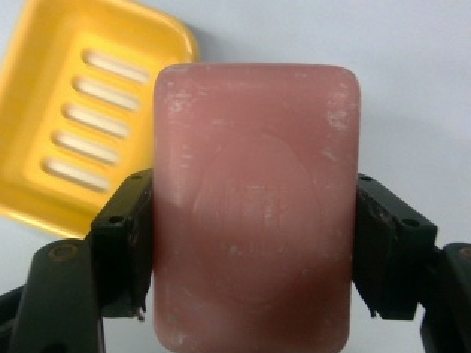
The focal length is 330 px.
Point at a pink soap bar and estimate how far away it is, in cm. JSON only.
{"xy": [257, 122], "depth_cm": 7.4}
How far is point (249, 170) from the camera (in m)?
0.076
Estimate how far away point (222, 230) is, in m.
0.078
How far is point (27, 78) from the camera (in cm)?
17.6
